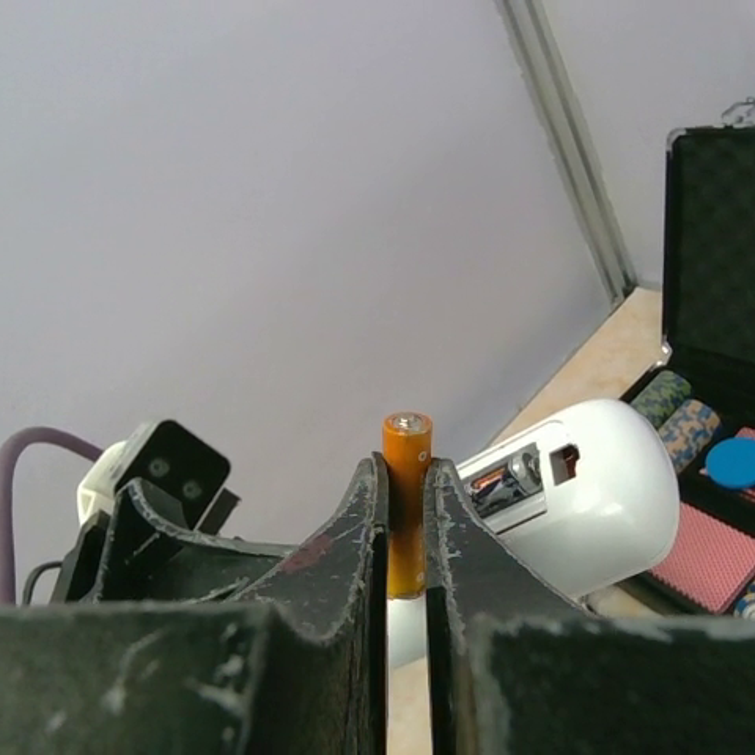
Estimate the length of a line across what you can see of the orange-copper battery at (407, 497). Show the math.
Physical size ≈ 3.9 cm
Edges: (407, 412), (407, 596)
Size in the image = 596 − 412 = 184 px
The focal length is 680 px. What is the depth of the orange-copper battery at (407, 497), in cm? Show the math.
Depth = focal length × physical size / size in the image = 680 × 3.9 / 184 = 14.4 cm
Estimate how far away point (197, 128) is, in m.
0.533
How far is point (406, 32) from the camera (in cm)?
62.1
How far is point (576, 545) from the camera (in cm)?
14.8
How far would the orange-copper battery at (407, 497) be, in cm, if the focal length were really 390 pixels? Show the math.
Depth = focal length × physical size / size in the image = 390 × 3.9 / 184 = 8.3 cm
